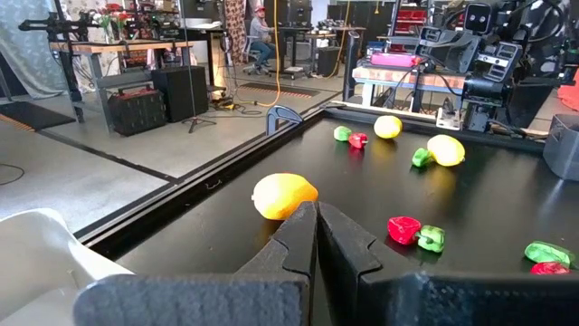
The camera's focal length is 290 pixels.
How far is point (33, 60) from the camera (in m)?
3.540
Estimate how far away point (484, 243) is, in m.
0.337
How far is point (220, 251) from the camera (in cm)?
31.7
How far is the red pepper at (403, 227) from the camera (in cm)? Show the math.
Real span ≈ 3.2 cm
Edge pixels: (400, 242), (406, 216)
Apparent span = √((406 − 400)² + (242 − 216)²) = 27 px
Depth = focal length × real span ÷ apparent span = 290 × 3.2 ÷ 27 = 34.4 cm
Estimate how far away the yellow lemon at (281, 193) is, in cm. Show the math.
Real span ≈ 6.8 cm
Edge pixels: (257, 208), (305, 179)
Apparent span = √((305 − 257)² + (208 − 179)²) = 56 px
Depth = focal length × real span ÷ apparent span = 290 × 6.8 ÷ 56 = 35.2 cm
